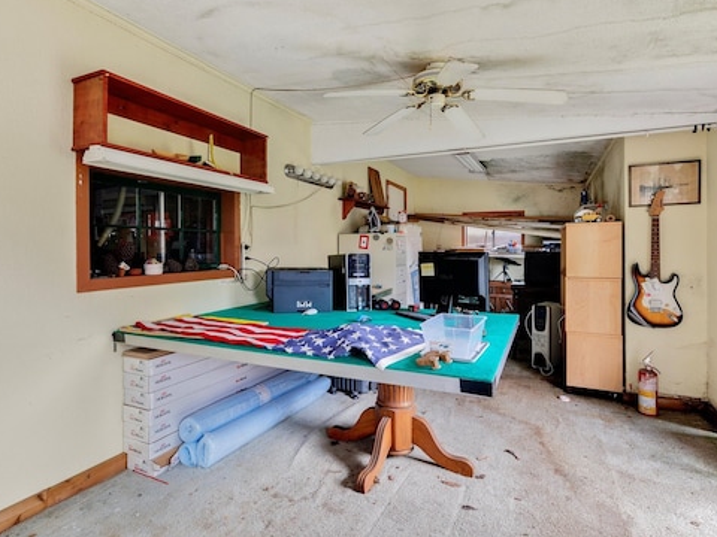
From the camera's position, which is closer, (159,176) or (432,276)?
(159,176)

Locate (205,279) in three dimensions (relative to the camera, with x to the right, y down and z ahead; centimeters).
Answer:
(-108, 8, 286)

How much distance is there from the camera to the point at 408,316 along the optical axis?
2.69 metres

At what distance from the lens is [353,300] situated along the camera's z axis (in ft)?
9.98

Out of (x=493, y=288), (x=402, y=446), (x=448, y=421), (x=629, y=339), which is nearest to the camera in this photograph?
(x=402, y=446)

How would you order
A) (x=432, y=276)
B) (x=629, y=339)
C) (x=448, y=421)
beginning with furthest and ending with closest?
(x=432, y=276)
(x=629, y=339)
(x=448, y=421)

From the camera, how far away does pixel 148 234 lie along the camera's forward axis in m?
2.56

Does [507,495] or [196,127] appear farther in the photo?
[196,127]

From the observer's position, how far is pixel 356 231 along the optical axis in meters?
4.87

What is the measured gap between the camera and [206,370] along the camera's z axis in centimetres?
259

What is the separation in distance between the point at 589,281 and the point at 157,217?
349cm

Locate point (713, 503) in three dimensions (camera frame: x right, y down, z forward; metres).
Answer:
(1.73, 1.15, 2.16)

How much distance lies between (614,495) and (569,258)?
2.06 meters

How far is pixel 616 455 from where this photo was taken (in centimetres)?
264

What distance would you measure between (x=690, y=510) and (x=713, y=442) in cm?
105

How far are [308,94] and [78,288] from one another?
2.09 m

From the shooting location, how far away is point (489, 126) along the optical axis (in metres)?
3.39

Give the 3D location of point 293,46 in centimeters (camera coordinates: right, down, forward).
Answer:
(-38, -127, 234)

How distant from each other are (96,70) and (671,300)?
169 inches

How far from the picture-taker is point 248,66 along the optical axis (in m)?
2.67

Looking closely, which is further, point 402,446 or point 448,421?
point 448,421

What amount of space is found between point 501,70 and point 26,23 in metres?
2.52

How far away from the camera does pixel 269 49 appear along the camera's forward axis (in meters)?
2.40
